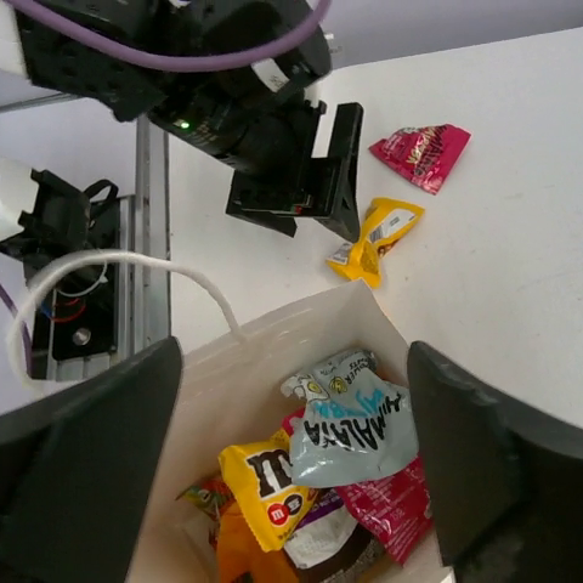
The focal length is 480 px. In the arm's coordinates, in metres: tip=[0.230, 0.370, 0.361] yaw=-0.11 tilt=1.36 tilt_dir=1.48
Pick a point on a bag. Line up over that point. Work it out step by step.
Bag: pixel (231, 403)
Where the gripper would land: (313, 434)
Offset right in the image ≈ -0.053 m
Offset up in the image ≈ 0.022 m
Image right, in the arm's axes = (cos(yaw), sin(yaw)) = (cos(-0.11), sin(-0.11)) = (0.994, -0.110)
Image up, in the arm's axes = (-sin(yaw), cos(yaw)) = (0.110, 0.994)
Move = offset right × image right + offset up × image up = -0.053 × (0.994, -0.110) + 0.022 × (0.110, 0.994) = (-0.050, 0.028) m
Target = tip + move = (0.230, 0.370) + (-0.050, 0.028) = (0.180, 0.398) m
Distance to move = √((-0.050)² + 0.028²) = 0.057 m
Lined up already (within 0.02 m)? 0.057 ≥ 0.02, so no
